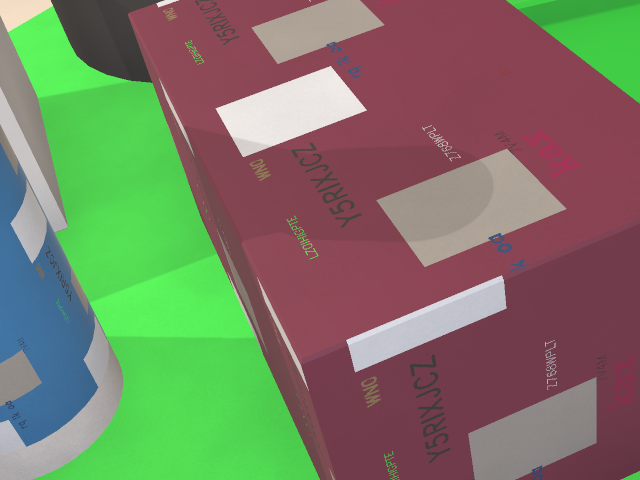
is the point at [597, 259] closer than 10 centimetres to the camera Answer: No.
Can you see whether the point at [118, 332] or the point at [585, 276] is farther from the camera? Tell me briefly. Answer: The point at [118, 332], by depth.
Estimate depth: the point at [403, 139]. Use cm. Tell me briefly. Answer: The depth is 23.8 centimetres.
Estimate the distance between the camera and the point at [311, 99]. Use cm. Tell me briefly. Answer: 26.0 centimetres or so.
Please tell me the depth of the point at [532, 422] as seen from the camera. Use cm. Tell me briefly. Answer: 23.0 centimetres, roughly.
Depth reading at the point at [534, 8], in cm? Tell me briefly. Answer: About 43.3 centimetres from the camera.
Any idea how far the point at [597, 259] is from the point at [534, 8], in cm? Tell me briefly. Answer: The distance is about 25.8 centimetres.
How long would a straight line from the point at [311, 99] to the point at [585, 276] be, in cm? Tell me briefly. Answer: approx 9.4 centimetres
